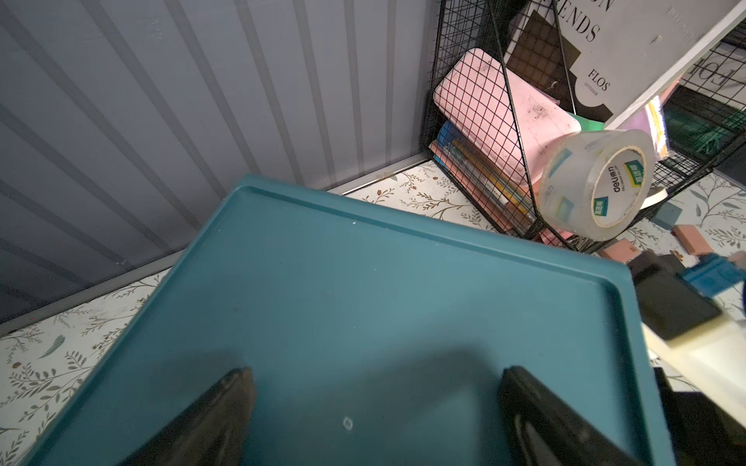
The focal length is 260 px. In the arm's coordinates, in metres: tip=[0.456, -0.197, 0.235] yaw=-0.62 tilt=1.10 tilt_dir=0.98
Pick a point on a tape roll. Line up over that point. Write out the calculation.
Tape roll: pixel (596, 178)
Where the gripper would land: (372, 379)
Gap right in the image ≈ 0.215 m
Gap up in the image ≈ 0.173 m
Image right, in the arm's axes = (cos(yaw), sin(yaw)) = (cos(-0.62), sin(-0.62)) = (0.814, -0.581)
Image up, in the arm's axes = (-sin(yaw), cos(yaw)) = (0.581, 0.814)
Move = gap right × image right + gap up × image up = 0.215 × (0.814, -0.581) + 0.173 × (0.581, 0.814) = (0.276, 0.016) m
New position = tip + move = (0.456, -0.197) + (0.276, 0.016) = (0.732, -0.181) m
Distance to move = √(0.276² + 0.016²) = 0.276 m
Lined up before the move (within 0.02 m)? 0.276 ≥ 0.02, so no
